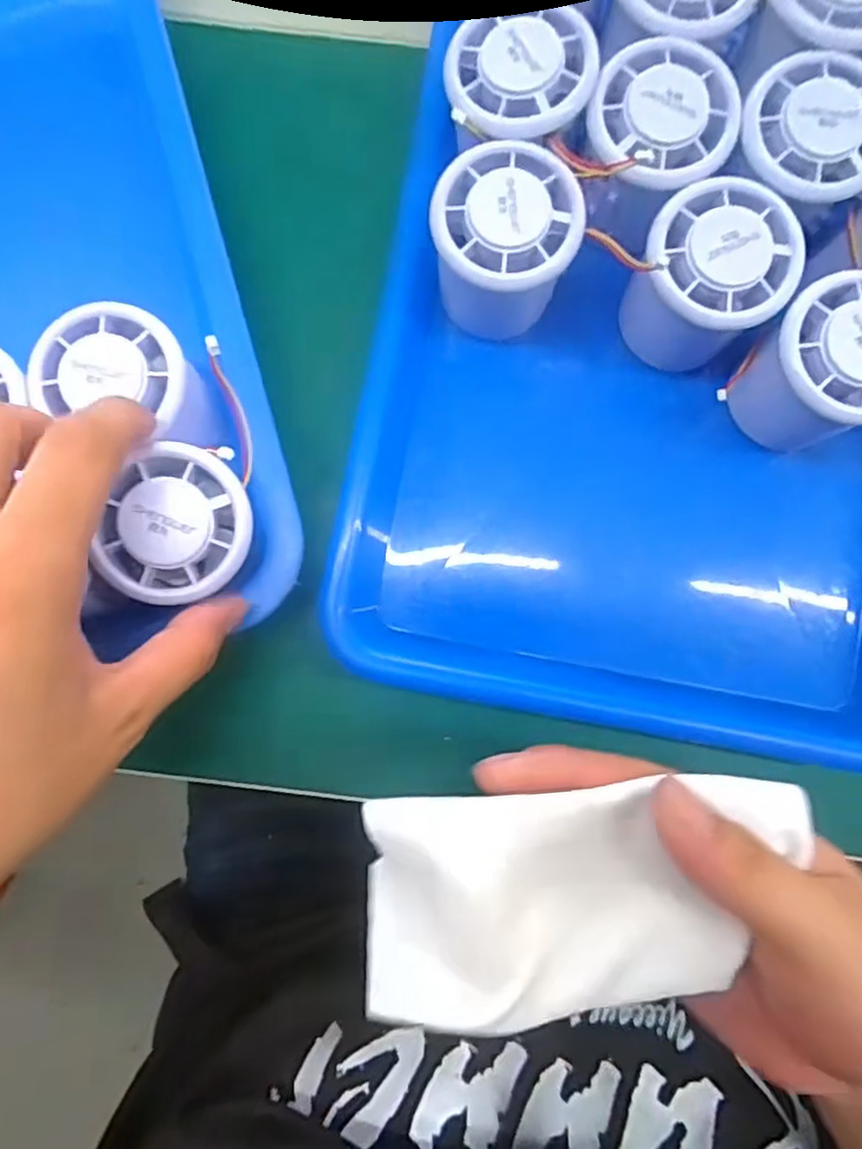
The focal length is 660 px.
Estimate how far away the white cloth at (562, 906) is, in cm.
20.0
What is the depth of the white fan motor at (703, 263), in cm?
26.5
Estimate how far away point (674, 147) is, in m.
0.238
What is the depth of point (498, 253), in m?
0.238
